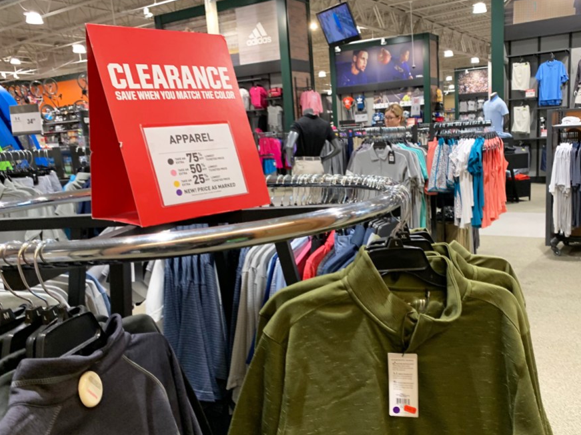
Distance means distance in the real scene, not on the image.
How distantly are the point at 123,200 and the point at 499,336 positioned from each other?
2.68ft

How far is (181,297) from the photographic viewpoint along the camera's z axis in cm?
157

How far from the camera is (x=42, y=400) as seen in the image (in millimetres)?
677

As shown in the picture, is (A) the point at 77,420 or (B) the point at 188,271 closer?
(A) the point at 77,420

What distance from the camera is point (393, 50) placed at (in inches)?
497

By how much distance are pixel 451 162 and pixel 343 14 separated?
5.80m

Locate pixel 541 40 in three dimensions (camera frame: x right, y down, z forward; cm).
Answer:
(466, -329, 924)

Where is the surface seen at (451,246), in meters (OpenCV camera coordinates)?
(0.40, 0.07, 1.24)

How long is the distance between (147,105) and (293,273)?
538mm

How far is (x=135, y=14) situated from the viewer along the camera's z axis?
47.0 ft

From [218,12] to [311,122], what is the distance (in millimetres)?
4960

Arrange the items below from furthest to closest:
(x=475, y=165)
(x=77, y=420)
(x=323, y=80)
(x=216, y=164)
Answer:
(x=323, y=80) > (x=475, y=165) > (x=216, y=164) > (x=77, y=420)

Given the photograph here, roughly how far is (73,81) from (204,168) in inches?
615

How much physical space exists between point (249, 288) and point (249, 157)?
51 centimetres

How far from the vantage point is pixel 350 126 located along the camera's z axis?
814 centimetres

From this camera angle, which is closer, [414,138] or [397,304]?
[397,304]

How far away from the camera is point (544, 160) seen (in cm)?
1047

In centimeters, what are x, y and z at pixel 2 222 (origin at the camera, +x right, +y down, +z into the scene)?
(-77, 1, 131)

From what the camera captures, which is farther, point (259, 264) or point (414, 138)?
point (414, 138)

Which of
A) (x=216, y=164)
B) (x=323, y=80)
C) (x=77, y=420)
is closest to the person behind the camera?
(x=77, y=420)

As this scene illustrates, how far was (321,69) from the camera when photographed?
2507 cm

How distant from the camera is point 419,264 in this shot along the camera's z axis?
3.65 feet

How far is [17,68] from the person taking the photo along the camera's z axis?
2058 cm
